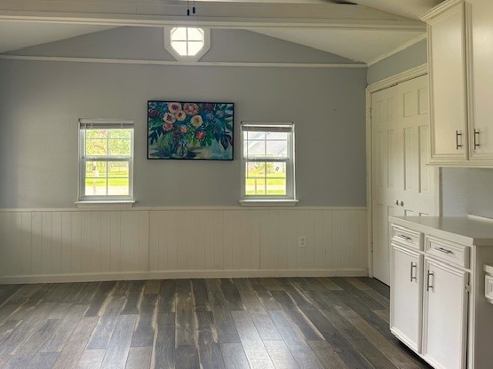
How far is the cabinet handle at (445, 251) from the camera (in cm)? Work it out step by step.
Endpoints: (435, 247), (453, 253)
True size ~ 11.7 cm
Size in pixels = sqrt((453 - 435)**2 + (253 - 247)**2) = 19 px
Focal length ~ 380 px
Depth = focal length * true size / size in pixels = 380 * 11.7 / 19 = 234.0 cm
